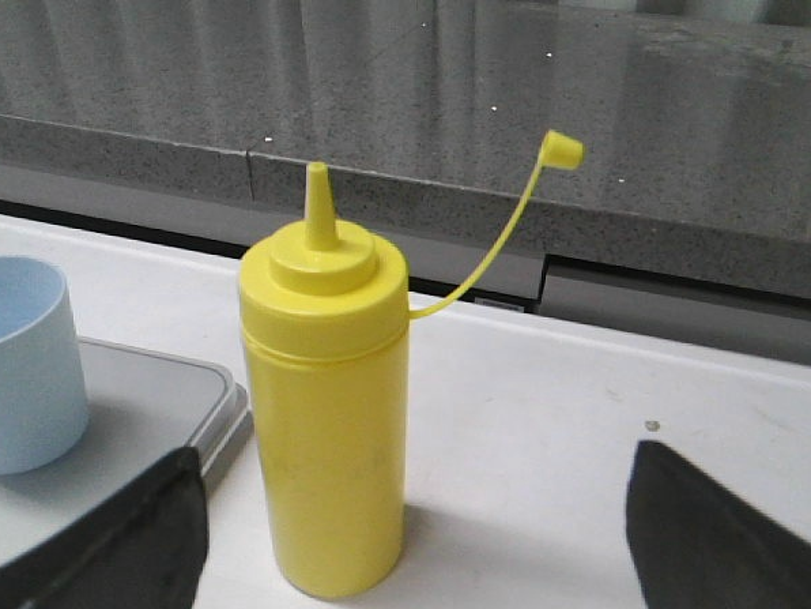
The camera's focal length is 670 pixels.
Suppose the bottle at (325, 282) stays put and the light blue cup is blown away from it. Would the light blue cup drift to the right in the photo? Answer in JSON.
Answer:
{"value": "no"}
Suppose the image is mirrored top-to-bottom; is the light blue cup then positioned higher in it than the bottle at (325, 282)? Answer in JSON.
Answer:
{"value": "yes"}
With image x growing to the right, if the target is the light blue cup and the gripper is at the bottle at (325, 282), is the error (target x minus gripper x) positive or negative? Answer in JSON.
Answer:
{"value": "negative"}
